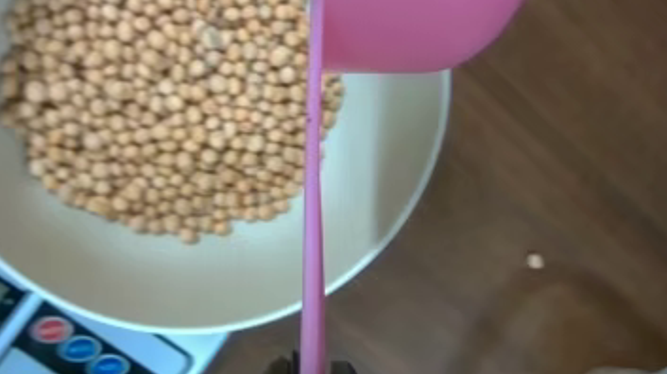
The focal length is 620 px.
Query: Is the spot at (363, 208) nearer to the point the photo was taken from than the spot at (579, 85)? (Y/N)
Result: Y
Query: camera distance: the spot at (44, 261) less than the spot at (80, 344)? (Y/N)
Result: Y
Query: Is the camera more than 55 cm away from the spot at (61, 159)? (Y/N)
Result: N
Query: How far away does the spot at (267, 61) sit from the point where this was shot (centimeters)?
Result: As far as I can tell, the spot at (267, 61) is 24.1 cm from the camera.
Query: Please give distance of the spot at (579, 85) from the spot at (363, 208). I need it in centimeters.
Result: The real-world distance between the spot at (579, 85) and the spot at (363, 208) is approximately 18.5 cm.
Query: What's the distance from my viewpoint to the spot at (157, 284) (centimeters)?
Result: The distance between the lens and the spot at (157, 284) is 21.3 cm.
